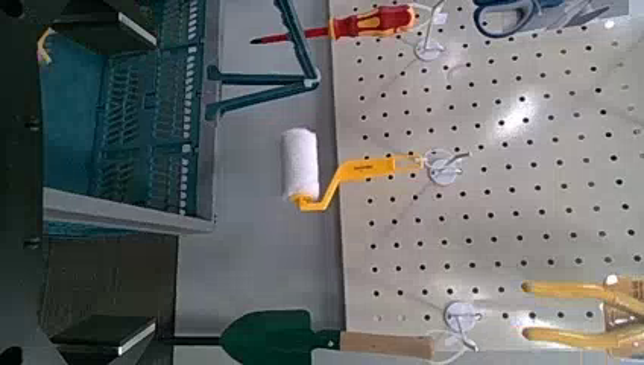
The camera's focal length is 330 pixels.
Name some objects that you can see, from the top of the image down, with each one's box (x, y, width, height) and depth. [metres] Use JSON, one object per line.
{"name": "white pegboard", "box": [333, 0, 311, 350], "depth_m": 0.392}
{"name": "teal plastic crate", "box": [153, 0, 54, 49], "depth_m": 0.381}
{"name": "white pegboard hook", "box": [415, 0, 32, 62], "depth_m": 0.452}
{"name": "red screwdriver", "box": [251, 5, 165, 39], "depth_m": 0.381}
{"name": "yellow paint roller", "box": [283, 128, 141, 83], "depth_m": 0.359}
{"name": "teal plastic crate", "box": [93, 144, 104, 70], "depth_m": 0.341}
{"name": "white pegboard hook", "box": [425, 149, 46, 37], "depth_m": 0.413}
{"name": "white pegboard hook", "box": [445, 301, 38, 50], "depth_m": 0.381}

